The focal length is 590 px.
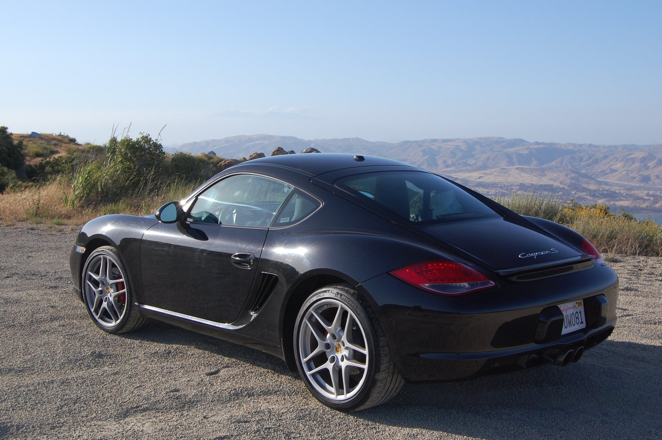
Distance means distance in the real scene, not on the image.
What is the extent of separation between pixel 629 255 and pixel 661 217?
3.38m

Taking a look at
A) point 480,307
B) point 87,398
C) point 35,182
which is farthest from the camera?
point 35,182

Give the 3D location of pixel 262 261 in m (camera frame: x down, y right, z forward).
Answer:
(0.25, -0.41, 3.55)

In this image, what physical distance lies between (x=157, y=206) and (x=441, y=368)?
11.6 metres

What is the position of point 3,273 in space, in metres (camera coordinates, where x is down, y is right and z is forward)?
(0.63, -3.90, 7.03)

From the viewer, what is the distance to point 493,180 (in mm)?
46088

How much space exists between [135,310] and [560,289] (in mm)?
3005

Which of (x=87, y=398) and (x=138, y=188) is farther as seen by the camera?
(x=138, y=188)

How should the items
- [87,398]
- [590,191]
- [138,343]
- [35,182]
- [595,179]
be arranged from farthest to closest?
[595,179] → [590,191] → [35,182] → [138,343] → [87,398]

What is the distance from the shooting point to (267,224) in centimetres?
373

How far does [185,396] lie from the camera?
3469 mm

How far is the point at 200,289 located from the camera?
3941 millimetres

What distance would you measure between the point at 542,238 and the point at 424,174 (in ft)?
3.30

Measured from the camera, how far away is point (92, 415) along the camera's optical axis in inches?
126

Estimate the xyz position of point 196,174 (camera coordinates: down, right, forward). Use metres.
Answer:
(-1.66, -4.95, 21.64)

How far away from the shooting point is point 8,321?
497 centimetres

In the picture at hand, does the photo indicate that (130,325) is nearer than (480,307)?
No

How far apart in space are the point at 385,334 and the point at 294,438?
2.22 feet

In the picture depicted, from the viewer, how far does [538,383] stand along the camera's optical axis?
3713mm

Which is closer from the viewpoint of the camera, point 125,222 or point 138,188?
point 125,222

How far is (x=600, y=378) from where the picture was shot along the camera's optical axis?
385 cm

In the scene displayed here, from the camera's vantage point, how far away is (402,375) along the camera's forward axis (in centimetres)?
300

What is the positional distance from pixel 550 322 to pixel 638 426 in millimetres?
741
